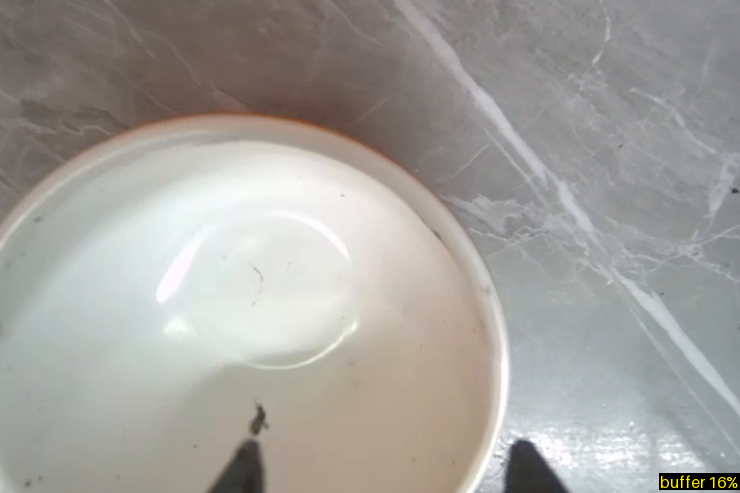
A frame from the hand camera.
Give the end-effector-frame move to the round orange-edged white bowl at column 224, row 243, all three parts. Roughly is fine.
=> Left by 45 millimetres, up by 9 millimetres, forward by 61 millimetres
